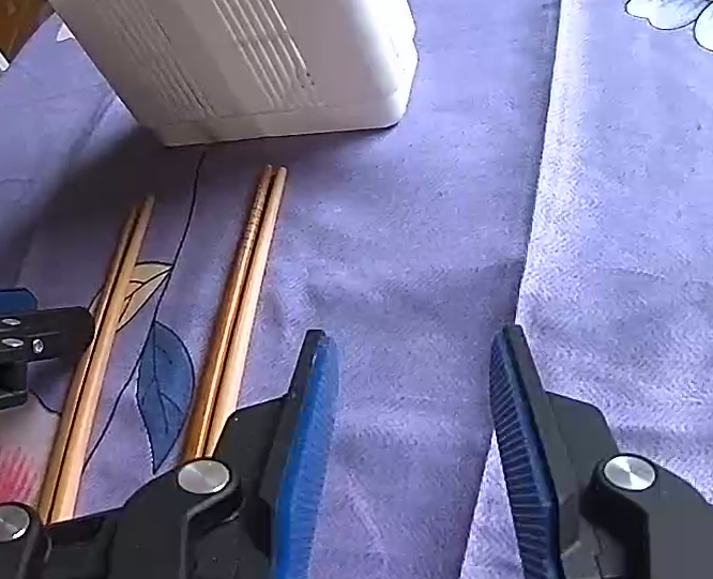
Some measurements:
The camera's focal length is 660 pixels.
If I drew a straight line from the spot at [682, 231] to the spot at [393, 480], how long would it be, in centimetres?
12.3

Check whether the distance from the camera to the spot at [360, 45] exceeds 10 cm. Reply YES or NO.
YES

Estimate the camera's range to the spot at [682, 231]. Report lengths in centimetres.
20.0

